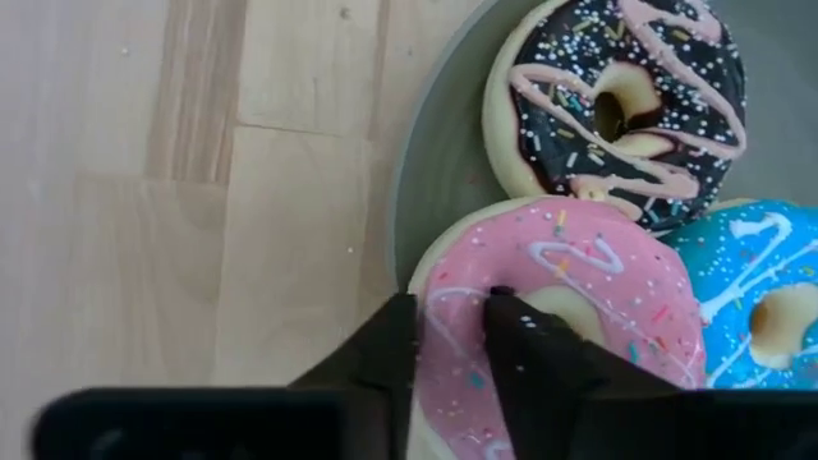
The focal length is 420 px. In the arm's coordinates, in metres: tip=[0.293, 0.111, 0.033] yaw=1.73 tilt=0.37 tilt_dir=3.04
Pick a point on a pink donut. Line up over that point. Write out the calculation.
Pink donut: pixel (532, 244)
Where the gripper would land: (451, 302)
Offset right in the picture ≈ 0.015 m
Offset up in the picture ≈ 0.016 m
Picture right, in the arm's axes = (cos(yaw), sin(yaw)) = (cos(1.73), sin(1.73)) = (-0.159, 0.987)
Picture up, in the arm's axes = (-sin(yaw), cos(yaw)) = (-0.987, -0.159)
Move = offset right × picture right + offset up × picture up = 0.015 × (-0.159, 0.987) + 0.016 × (-0.987, -0.159) = (-0.018, 0.012) m
Target = tip + move = (0.293, 0.111) + (-0.018, 0.012) = (0.275, 0.123) m
Distance to move = √((-0.018)² + 0.012²) = 0.022 m
Lined up before moving (within 0.02 m)? 0.022 ≥ 0.02, so no
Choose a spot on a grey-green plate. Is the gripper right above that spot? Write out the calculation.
Grey-green plate: pixel (447, 185)
Where the gripper would land: (451, 302)
Offset right in the picture ≈ 0.005 m
Offset up in the picture ≈ 0.035 m
Picture right, in the arm's axes = (cos(yaw), sin(yaw)) = (cos(1.73), sin(1.73)) = (-0.159, 0.987)
Picture up, in the arm's axes = (-sin(yaw), cos(yaw)) = (-0.987, -0.159)
Move = offset right × picture right + offset up × picture up = 0.005 × (-0.159, 0.987) + 0.035 × (-0.987, -0.159) = (-0.035, -0.001) m
Target = tip + move = (0.293, 0.111) + (-0.035, -0.001) = (0.258, 0.110) m
Distance to move = √((-0.035)² + (-0.001)²) = 0.035 m
Lined up (within 0.02 m)? 0.035 ≥ 0.02, so no
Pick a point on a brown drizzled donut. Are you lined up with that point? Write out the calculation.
Brown drizzled donut: pixel (643, 53)
Where the gripper would land: (451, 302)
Offset right in the picture ≈ 0.056 m
Offset up in the picture ≈ 0.071 m
Picture right, in the arm's axes = (cos(yaw), sin(yaw)) = (cos(1.73), sin(1.73)) = (-0.159, 0.987)
Picture up, in the arm's axes = (-sin(yaw), cos(yaw)) = (-0.987, -0.159)
Move = offset right × picture right + offset up × picture up = 0.056 × (-0.159, 0.987) + 0.071 × (-0.987, -0.159) = (-0.079, 0.044) m
Target = tip + move = (0.293, 0.111) + (-0.079, 0.044) = (0.214, 0.155) m
Distance to move = √((-0.079)² + 0.044²) = 0.090 m
Lined up (within 0.02 m)? 0.090 ≥ 0.02, so no
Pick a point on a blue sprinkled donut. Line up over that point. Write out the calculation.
Blue sprinkled donut: pixel (748, 253)
Where the gripper would land: (451, 302)
Offset right in the picture ≈ 0.087 m
Offset up in the picture ≈ 0.013 m
Picture right, in the arm's axes = (cos(yaw), sin(yaw)) = (cos(1.73), sin(1.73)) = (-0.159, 0.987)
Picture up, in the arm's axes = (-sin(yaw), cos(yaw)) = (-0.987, -0.159)
Move = offset right × picture right + offset up × picture up = 0.087 × (-0.159, 0.987) + 0.013 × (-0.987, -0.159) = (-0.027, 0.084) m
Target = tip + move = (0.293, 0.111) + (-0.027, 0.084) = (0.266, 0.195) m
Distance to move = √((-0.027)² + 0.084²) = 0.088 m
Lined up before moving (within 0.02 m)? 0.088 ≥ 0.02, so no
